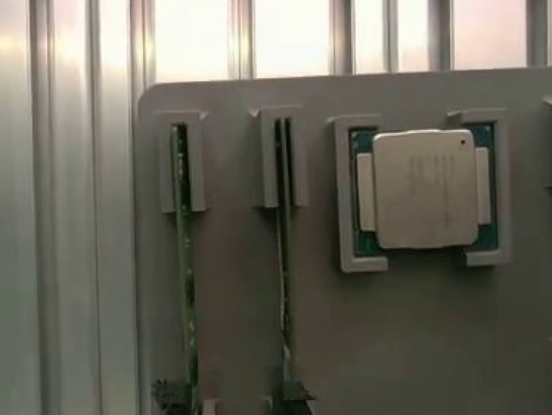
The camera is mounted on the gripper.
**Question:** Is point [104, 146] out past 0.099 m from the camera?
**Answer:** yes

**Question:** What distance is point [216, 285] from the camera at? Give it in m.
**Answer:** 0.224 m

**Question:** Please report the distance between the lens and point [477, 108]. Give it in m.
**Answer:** 0.238 m

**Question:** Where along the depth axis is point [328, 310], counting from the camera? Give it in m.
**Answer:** 0.230 m

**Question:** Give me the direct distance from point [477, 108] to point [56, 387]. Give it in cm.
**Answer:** 20.1 cm

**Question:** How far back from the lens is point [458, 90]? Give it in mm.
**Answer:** 237 mm

